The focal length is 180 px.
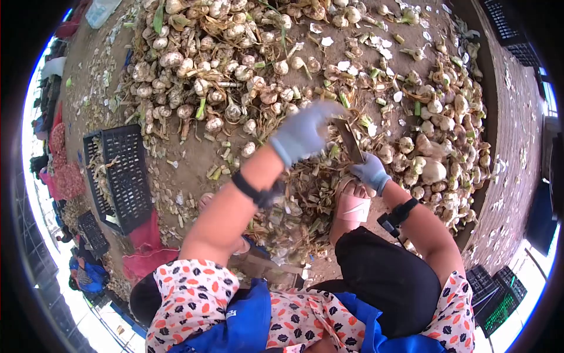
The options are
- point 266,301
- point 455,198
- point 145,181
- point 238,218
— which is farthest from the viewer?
point 145,181

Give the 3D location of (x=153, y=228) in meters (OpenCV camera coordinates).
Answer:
(-0.681, 0.251, 0.684)

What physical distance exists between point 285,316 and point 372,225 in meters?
0.491

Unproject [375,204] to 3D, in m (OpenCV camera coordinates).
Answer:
(0.281, 0.086, 0.547)

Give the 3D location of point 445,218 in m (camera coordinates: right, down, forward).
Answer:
(0.540, 0.139, 0.442)

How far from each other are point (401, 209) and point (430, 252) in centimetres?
12.3

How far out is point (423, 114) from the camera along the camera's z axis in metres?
0.407

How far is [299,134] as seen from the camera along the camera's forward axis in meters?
0.289

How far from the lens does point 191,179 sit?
59.8 cm

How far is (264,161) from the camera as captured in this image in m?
0.292

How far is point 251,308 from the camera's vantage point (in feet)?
0.616

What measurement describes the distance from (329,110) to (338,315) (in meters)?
0.302

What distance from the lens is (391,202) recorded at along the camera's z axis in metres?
0.371

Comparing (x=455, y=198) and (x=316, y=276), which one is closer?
(x=455, y=198)

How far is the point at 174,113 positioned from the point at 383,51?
2.389 ft

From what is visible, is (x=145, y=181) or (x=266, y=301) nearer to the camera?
(x=266, y=301)

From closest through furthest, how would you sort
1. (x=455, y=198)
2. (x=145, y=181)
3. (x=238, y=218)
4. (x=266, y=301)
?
(x=266, y=301) → (x=238, y=218) → (x=455, y=198) → (x=145, y=181)

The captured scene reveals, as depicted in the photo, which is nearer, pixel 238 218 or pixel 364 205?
pixel 238 218

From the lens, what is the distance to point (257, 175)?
29.2 cm

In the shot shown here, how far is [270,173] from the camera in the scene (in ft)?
0.974

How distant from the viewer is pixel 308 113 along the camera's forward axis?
284 mm

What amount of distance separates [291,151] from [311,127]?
0.052 m

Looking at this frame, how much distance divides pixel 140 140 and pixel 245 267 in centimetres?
73.4
